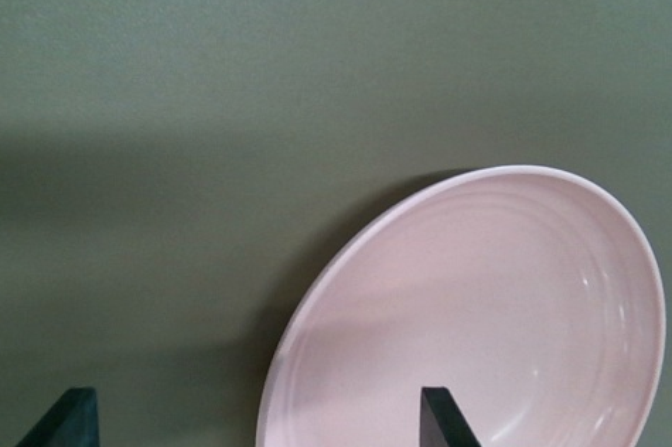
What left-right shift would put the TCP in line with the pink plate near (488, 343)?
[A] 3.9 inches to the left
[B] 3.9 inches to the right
B
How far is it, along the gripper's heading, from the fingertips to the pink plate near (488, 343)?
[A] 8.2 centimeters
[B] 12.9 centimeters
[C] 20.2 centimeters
A
